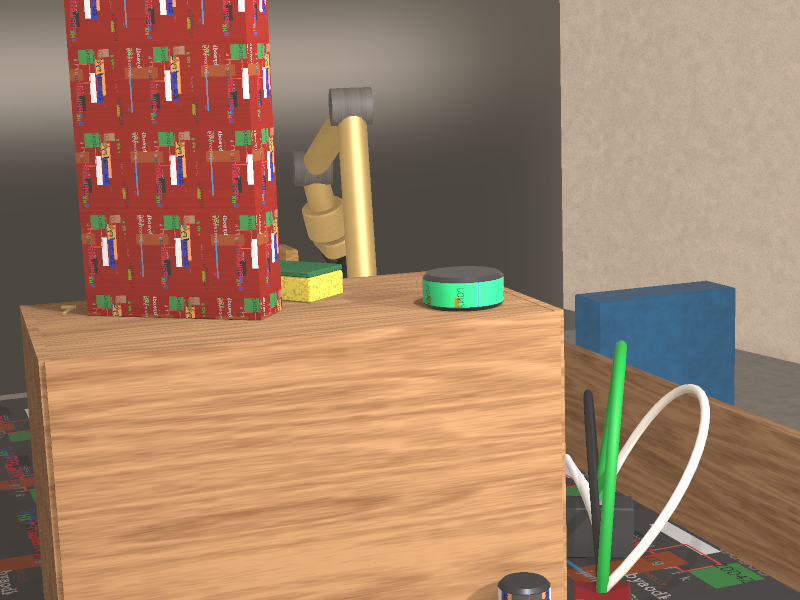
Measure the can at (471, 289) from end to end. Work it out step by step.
Actual size ≈ 8.3 cm
Opposite edges: (423, 289), (503, 289)
Apparent size = 503 - 423 = 80 px
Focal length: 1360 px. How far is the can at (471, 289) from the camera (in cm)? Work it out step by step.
Depth = focal length × actual size / apparent size = 1360 × 8.3 / 80 = 141.1 cm
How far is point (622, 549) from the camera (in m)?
1.777
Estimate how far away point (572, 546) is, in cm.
178.4
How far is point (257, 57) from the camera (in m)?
1.358
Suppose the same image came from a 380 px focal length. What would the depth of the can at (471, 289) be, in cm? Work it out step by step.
Depth = focal length × actual size / apparent size = 380 × 8.3 / 80 = 39.4 cm
